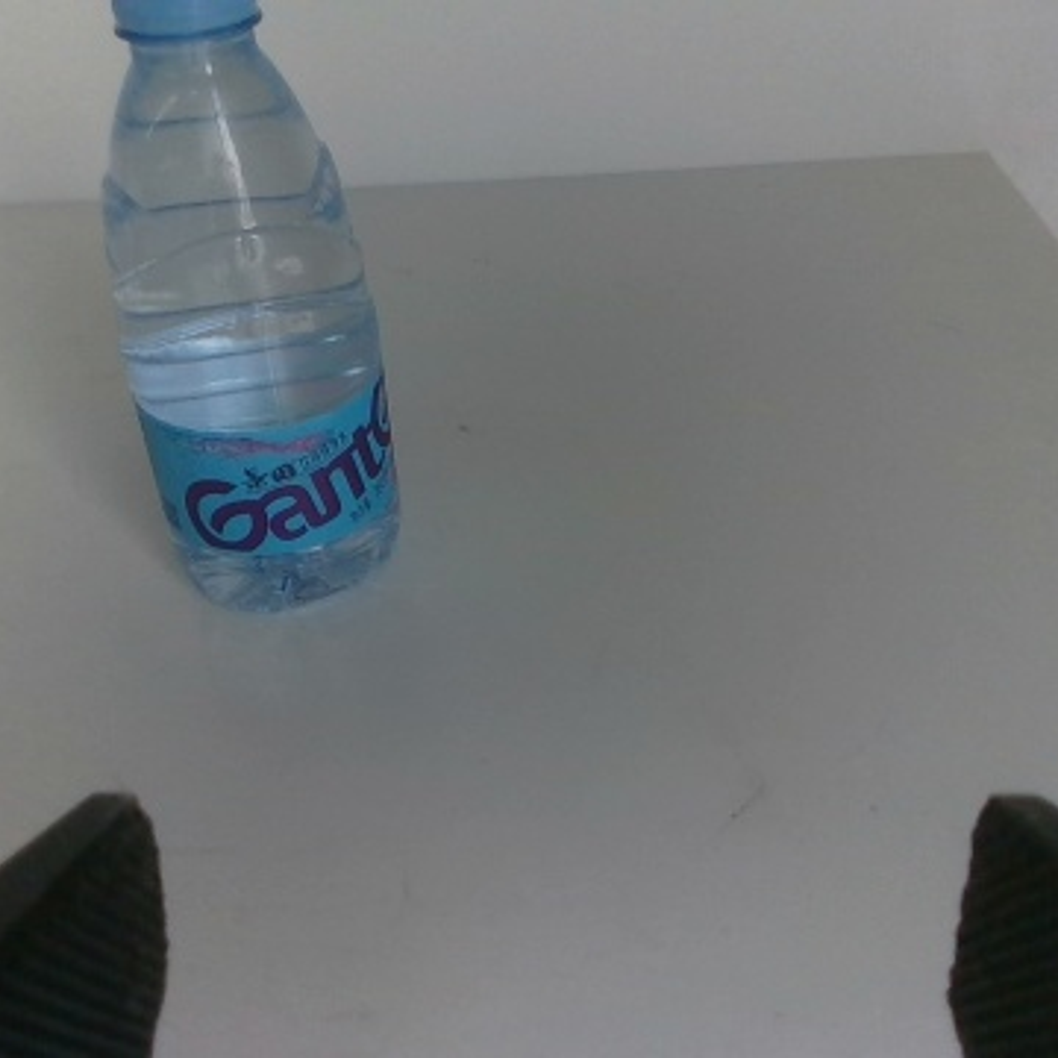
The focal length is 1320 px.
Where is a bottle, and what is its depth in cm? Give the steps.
Location: (236, 260)
Endpoints: (120, 316), (364, 281)
Apparent span = √((364 − 120)² + (316 − 281)²) = 246 px
Actual span ≈ 6.1 cm
Depth = focal length × actual span / apparent span = 1320 × 6.1 / 246 = 32.7 cm
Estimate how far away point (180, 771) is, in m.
0.318
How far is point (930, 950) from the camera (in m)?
0.263
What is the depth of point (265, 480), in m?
0.326
